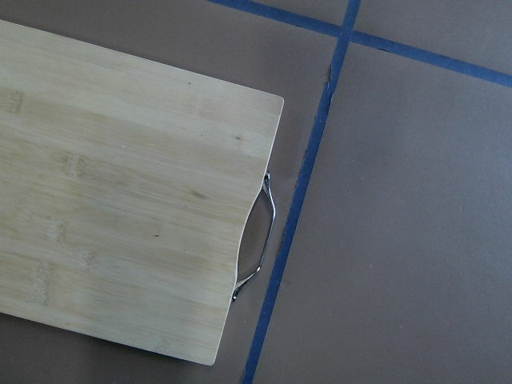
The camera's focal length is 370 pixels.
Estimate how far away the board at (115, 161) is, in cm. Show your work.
Physical span ≈ 24.1 cm
Endpoints: (71, 331), (143, 59)
Span in the image = √((143 − 71)² + (331 − 59)²) = 281 px
Distance from the camera = focal length × physical span / span in the image = 370 × 24.1 / 281 = 31.7 cm
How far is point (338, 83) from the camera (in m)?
0.327
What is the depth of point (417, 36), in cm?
32.6
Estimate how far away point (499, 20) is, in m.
0.327
